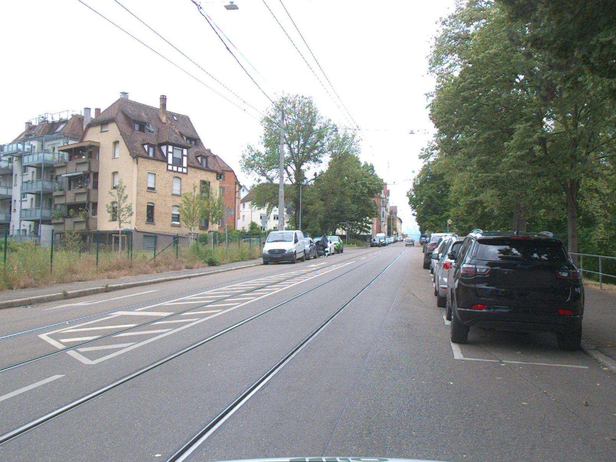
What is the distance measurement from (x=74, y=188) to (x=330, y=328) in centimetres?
6386

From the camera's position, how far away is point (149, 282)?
2071cm

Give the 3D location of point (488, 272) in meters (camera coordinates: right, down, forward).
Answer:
(2.49, 0.54, 8.57)

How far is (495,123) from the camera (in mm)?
25703

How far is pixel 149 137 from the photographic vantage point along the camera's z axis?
66295 mm

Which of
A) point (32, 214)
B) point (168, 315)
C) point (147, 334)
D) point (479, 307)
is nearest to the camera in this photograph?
point (479, 307)

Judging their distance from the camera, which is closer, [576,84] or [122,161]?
[576,84]

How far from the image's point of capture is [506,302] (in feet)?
27.7

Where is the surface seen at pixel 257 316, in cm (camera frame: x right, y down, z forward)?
(-96, 155, 1185)

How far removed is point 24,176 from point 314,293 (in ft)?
224

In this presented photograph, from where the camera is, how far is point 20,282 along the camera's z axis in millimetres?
16653

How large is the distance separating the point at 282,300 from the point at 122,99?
191ft

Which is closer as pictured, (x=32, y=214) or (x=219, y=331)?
(x=219, y=331)

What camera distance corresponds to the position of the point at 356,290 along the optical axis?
56.8 ft

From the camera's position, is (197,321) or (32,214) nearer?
(197,321)

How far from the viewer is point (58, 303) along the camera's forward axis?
1504 cm

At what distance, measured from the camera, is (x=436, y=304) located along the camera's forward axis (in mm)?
14421

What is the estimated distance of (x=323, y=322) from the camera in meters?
10.8

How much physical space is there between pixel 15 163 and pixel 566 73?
75039 millimetres

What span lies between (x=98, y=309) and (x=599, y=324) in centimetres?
966

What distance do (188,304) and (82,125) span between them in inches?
2624

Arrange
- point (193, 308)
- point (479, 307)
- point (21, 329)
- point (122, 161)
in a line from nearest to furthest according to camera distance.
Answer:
point (479, 307)
point (21, 329)
point (193, 308)
point (122, 161)

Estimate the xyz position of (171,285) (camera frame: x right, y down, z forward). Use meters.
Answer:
(-4.45, 1.68, 20.23)
